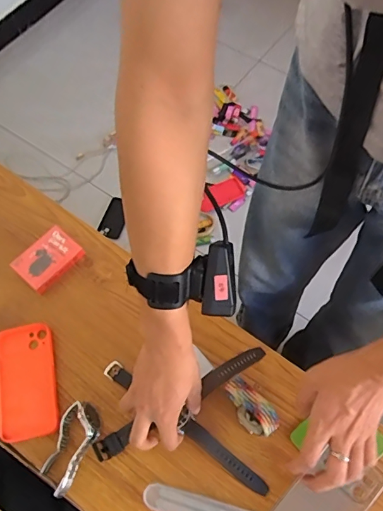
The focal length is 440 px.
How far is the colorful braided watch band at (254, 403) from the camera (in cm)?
53.6
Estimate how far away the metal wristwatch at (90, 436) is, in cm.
53.0
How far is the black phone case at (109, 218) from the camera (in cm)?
143.0
